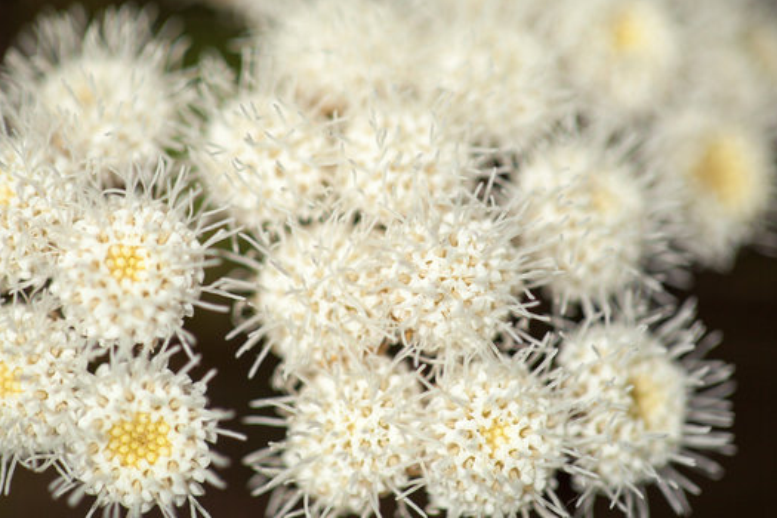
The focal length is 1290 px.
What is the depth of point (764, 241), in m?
0.084
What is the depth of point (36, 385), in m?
0.057
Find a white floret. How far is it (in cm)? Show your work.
Location: (98, 91)
Opposite edges: (3, 65), (184, 111)
Span in the image = sqrt((184 - 3)^2 + (111 - 65)^2) = 187 px
True span ≈ 1.0 cm
Distance = focal length * true span / span in the image = 1290 * 1.0 / 187 = 6.9 cm
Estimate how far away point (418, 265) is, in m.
0.060
